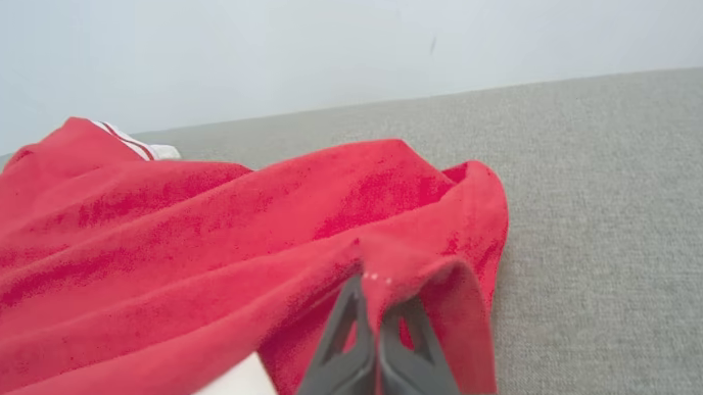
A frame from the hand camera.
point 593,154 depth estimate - 267 millimeters.
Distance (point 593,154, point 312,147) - 185 millimeters.
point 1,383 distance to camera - 200 millimeters.
